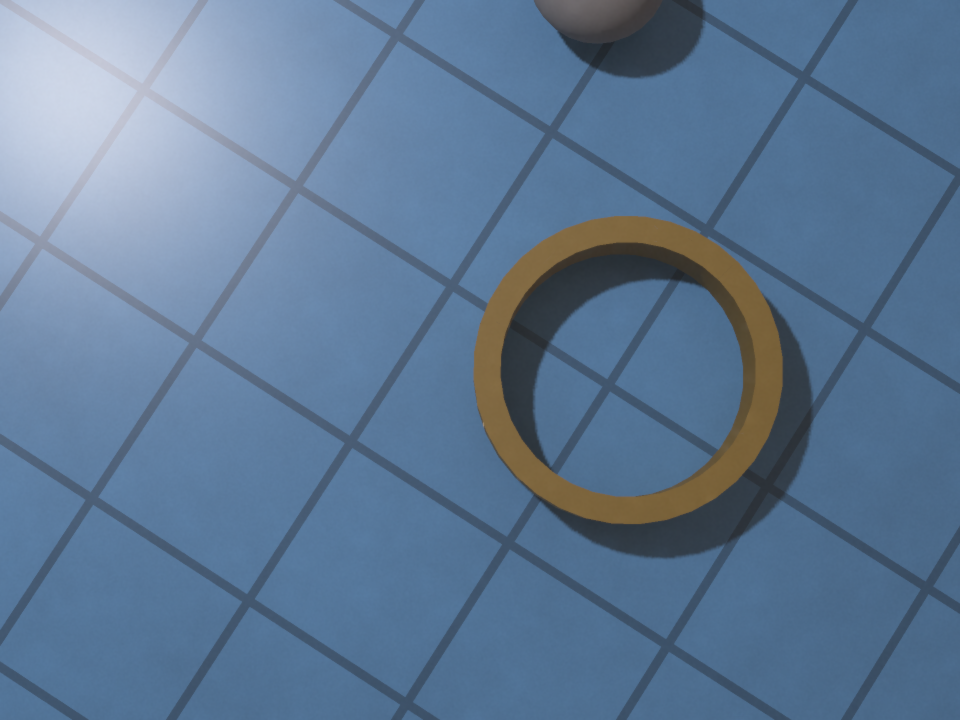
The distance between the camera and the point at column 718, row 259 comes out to 49.3 cm.
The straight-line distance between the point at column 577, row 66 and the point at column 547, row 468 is 13.0 cm.
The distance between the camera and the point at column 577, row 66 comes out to 52.3 cm.
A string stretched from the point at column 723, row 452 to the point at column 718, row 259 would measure 5.8 cm.
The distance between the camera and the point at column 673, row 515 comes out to 48.6 cm.
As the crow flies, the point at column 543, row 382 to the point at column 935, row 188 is 13.8 cm.
